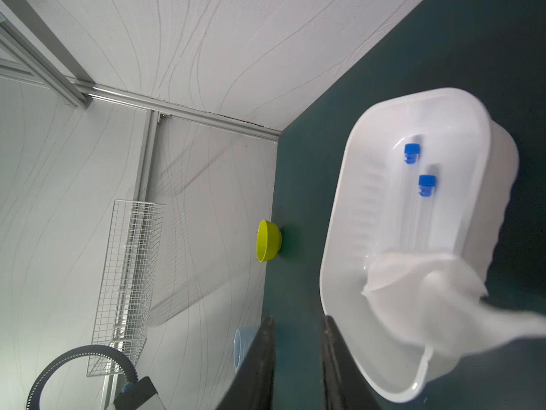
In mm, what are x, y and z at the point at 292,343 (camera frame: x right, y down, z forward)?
(44, 281, 507)

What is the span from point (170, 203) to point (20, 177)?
340 millimetres

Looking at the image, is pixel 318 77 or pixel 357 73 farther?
pixel 318 77

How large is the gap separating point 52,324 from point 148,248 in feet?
0.870

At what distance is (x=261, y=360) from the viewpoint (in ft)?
0.241

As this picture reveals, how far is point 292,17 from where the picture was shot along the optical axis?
0.360m

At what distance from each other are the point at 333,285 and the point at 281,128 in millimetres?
597

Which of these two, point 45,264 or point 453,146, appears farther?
point 45,264

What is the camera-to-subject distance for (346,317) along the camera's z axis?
277 millimetres

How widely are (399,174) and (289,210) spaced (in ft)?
1.202

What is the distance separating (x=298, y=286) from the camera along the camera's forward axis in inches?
20.24

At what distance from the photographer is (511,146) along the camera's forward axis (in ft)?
0.512

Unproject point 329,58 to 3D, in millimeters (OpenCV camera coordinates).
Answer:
(110, -264, 433)

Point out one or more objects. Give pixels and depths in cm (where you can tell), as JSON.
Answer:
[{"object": "bin", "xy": [341, 199], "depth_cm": 28.8}, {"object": "white cloth", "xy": [430, 294]}]

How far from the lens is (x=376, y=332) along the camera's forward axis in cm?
25.3

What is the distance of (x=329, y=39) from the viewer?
38.8 centimetres

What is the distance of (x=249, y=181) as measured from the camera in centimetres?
79.5

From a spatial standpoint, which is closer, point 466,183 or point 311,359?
point 466,183
